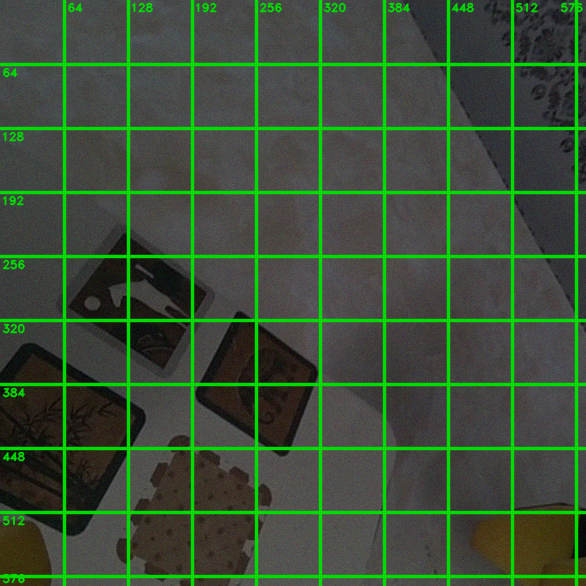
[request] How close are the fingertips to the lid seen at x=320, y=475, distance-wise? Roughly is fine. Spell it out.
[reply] eleven centimetres
